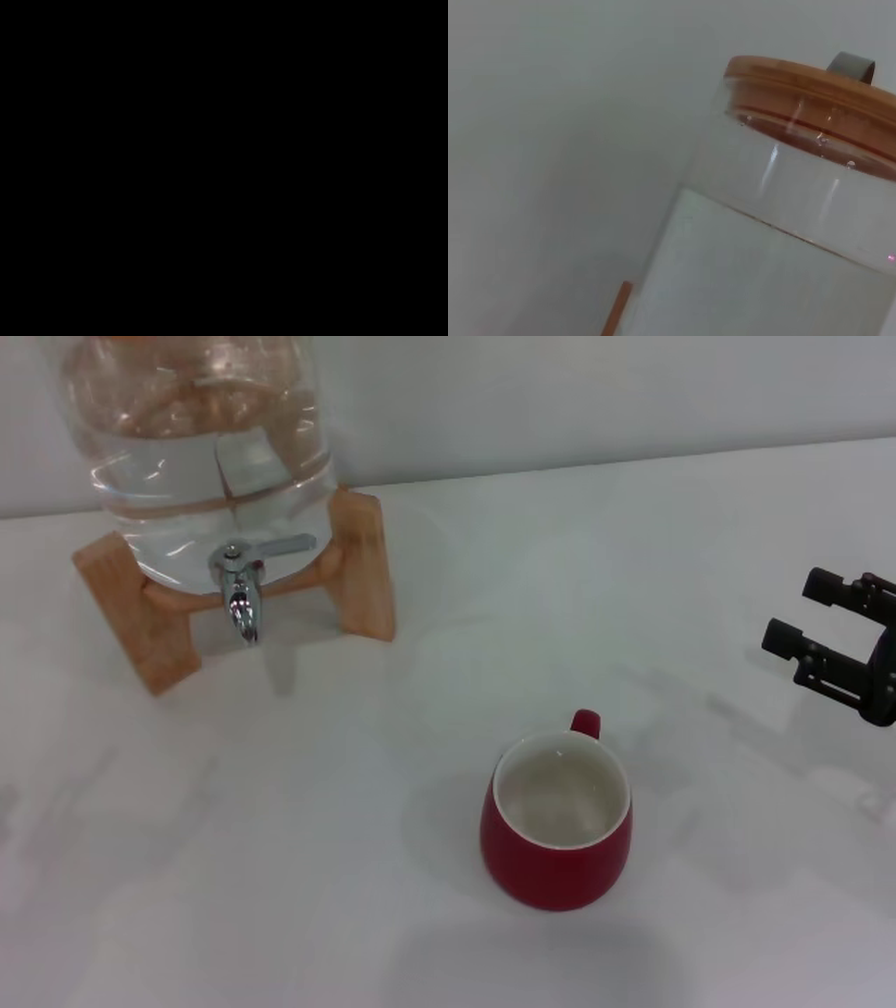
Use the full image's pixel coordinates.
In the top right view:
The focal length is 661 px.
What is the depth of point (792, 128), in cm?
36.5
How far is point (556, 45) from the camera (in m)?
0.501
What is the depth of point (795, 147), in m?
0.364
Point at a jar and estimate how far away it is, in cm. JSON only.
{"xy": [784, 279], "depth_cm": 36.4}
